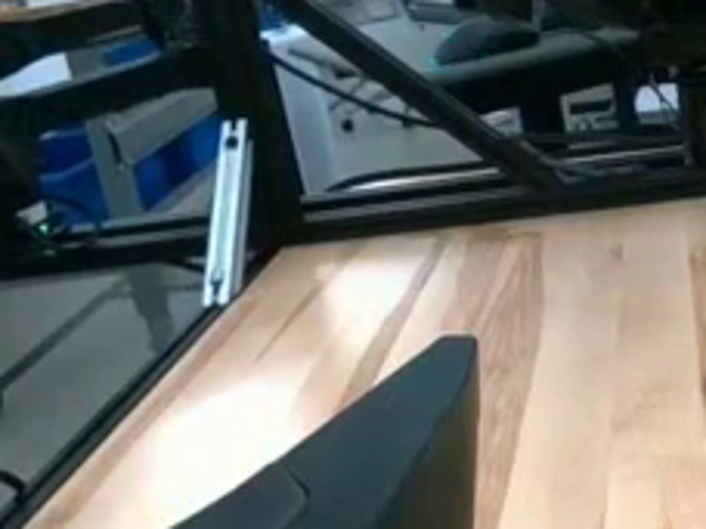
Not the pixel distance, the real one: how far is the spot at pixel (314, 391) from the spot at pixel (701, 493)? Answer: 21.9 centimetres
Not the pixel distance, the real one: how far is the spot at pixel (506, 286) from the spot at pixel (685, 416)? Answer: 19.6 centimetres
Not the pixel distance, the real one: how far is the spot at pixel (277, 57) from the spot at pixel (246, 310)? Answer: 22.9 centimetres
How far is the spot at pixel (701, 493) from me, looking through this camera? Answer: 37.9 centimetres
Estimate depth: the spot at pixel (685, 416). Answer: 42.9 centimetres
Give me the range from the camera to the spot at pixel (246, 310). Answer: 66.2 centimetres
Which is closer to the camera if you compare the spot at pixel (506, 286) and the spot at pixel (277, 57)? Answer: the spot at pixel (506, 286)
